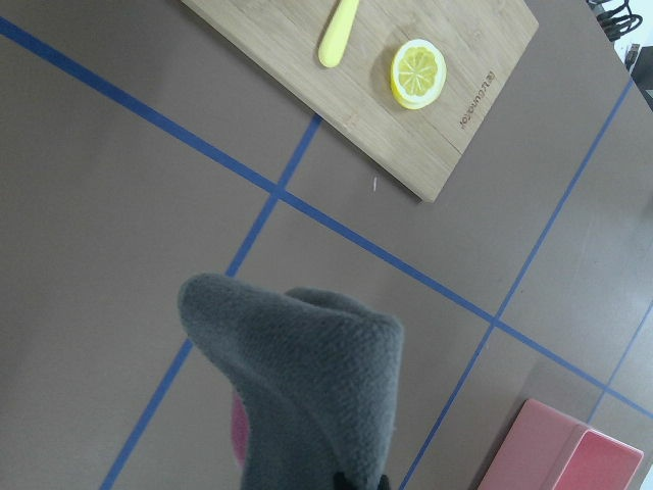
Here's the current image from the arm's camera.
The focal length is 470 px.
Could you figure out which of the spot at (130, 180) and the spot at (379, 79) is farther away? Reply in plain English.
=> Out of the spot at (130, 180) and the spot at (379, 79), the one further from the camera is the spot at (379, 79).
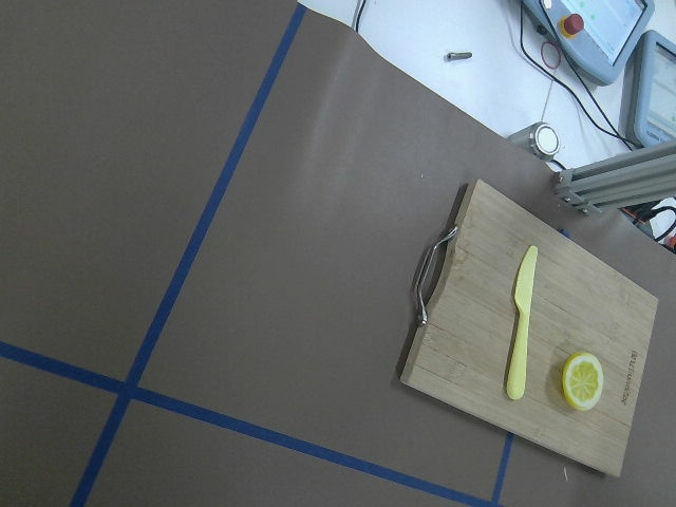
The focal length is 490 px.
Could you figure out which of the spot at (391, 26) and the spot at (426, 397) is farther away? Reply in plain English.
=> Out of the spot at (391, 26) and the spot at (426, 397), the one further from the camera is the spot at (391, 26).
